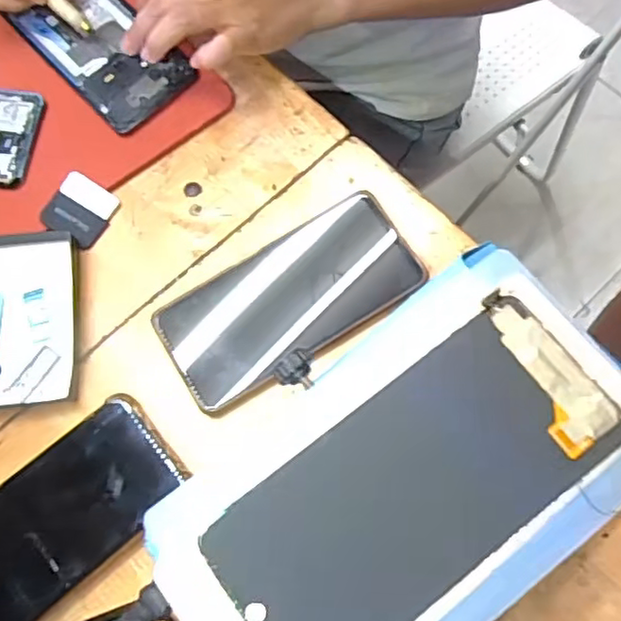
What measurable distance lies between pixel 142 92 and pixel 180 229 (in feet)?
0.334

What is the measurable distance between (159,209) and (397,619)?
299mm

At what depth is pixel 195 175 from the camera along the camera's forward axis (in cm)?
43.0

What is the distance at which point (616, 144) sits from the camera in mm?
1182

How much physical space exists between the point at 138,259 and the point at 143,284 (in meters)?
0.018

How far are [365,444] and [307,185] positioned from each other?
0.228m

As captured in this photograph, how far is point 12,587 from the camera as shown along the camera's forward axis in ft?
1.361

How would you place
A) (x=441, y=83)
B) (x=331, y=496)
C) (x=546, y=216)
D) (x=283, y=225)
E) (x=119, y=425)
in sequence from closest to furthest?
(x=331, y=496), (x=119, y=425), (x=283, y=225), (x=441, y=83), (x=546, y=216)

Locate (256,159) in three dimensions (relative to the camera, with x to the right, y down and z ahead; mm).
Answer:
(-38, -105, 432)

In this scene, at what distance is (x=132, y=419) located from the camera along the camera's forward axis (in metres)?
0.372

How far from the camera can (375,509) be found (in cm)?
23.8

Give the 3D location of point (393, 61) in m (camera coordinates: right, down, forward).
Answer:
(0.076, -0.230, 0.575)

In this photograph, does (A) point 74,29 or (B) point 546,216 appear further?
(B) point 546,216

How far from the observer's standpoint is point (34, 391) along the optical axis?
1.267 ft

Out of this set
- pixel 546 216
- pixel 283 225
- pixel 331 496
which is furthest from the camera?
pixel 546 216

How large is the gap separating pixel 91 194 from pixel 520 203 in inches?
36.10

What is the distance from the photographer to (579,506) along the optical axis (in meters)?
0.236

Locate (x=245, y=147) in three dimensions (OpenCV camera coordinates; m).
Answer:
(-0.045, -0.114, 0.435)

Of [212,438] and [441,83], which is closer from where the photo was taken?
[212,438]

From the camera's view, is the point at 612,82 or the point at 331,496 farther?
the point at 612,82

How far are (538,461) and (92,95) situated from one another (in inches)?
14.60

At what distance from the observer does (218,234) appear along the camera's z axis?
41.7 cm

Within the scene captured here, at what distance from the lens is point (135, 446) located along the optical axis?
0.368m
